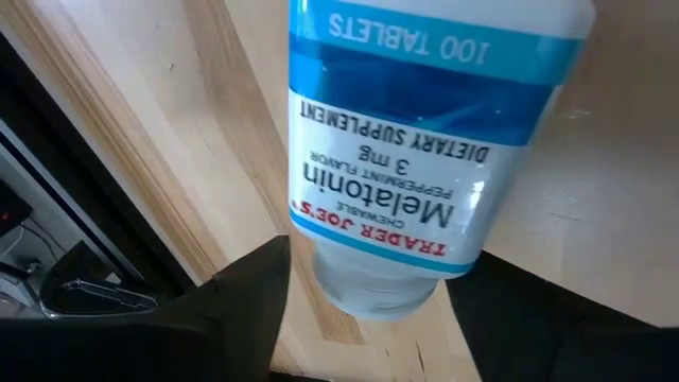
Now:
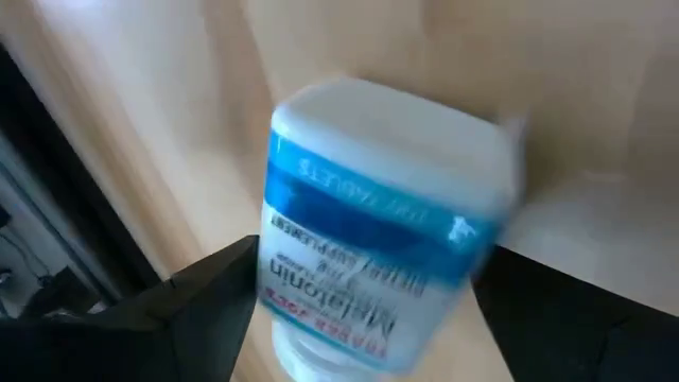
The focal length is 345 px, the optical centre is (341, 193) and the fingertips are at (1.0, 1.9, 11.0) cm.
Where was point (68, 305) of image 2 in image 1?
[84, 276]
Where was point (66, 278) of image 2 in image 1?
[80, 250]
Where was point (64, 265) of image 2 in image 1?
[78, 240]
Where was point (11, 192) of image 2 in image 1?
[27, 178]
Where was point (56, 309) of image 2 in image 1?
[73, 279]
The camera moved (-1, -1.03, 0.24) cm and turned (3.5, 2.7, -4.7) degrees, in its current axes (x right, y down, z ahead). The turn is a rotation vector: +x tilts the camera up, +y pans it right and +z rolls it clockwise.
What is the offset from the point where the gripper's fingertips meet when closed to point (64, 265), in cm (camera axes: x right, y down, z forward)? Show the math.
In image 1: (78, 240)
Lens distortion: small, but the point shifts too little to triangulate reliably
Depth by eye ≈ 15.2 cm
Right of the camera ≈ -12.4 cm
Down from the camera ≈ 3.2 cm
From the fingertips = (right, down, depth) - fingertips = (-12.4, 3.2, 15.2) - (1.0, 1.9, 11.0) = (-13.4, 1.3, 4.2) cm
Is that point where the fingertips would close? no
